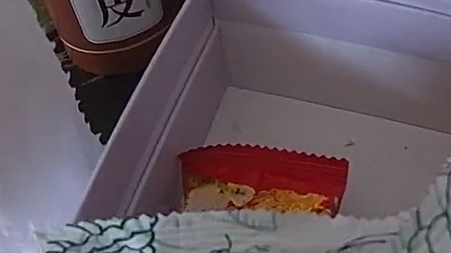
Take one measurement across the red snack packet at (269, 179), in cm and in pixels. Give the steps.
Real size ~ 5.1 cm
Endpoints: (180, 176), (347, 182)
Size in pixels = sqrt((347 - 180)**2 + (182 - 176)**2) = 167 px
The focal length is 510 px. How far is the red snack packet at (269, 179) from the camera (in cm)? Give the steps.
Distance from the camera = focal length * real size / size in pixels = 510 * 5.1 / 167 = 15.6 cm
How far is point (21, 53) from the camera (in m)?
0.099
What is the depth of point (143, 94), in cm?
12.8
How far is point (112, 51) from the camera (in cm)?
18.9
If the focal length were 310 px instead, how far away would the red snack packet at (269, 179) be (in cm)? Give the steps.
Distance from the camera = focal length * real size / size in pixels = 310 * 5.1 / 167 = 9.5 cm
